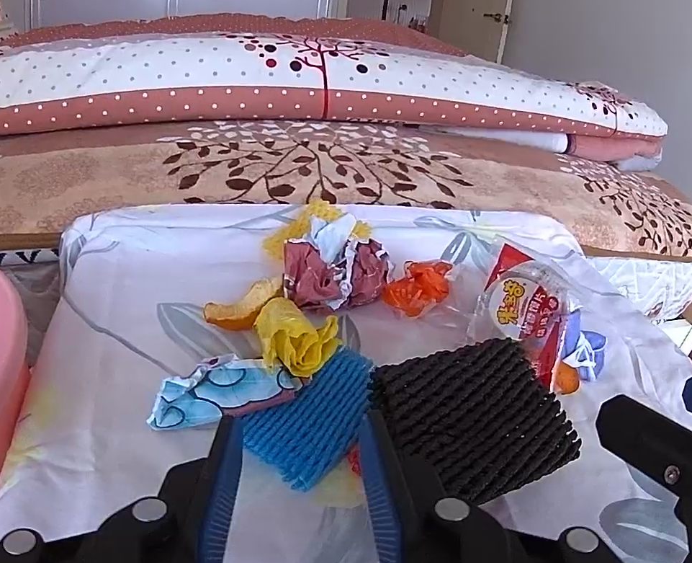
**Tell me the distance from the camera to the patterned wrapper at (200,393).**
19.6 centimetres.

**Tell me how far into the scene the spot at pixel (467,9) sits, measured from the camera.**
268.1 centimetres.

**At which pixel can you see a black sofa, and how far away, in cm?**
Not visible.

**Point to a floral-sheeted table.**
(126,357)

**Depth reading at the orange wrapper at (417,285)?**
29.1 centimetres.

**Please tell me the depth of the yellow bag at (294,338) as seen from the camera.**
19.7 centimetres.

